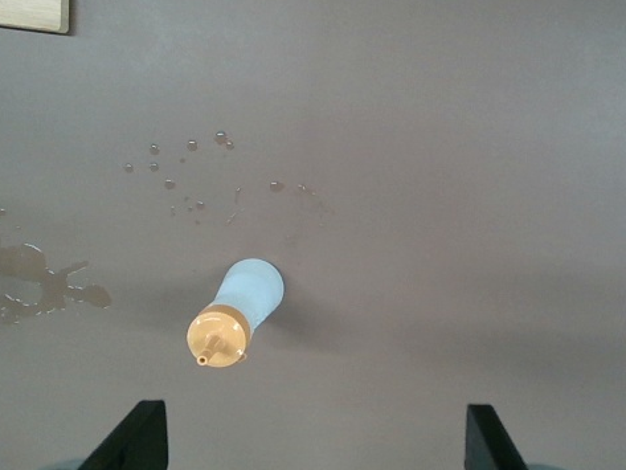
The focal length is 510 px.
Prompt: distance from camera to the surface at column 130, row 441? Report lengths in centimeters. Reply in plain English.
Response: The depth of the surface at column 130, row 441 is 13.0 cm.

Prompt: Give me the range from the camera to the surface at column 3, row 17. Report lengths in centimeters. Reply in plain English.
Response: From where the picture was taken, the surface at column 3, row 17 is about 57.1 cm away.

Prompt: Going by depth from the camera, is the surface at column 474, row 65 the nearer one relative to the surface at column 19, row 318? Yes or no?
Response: Yes

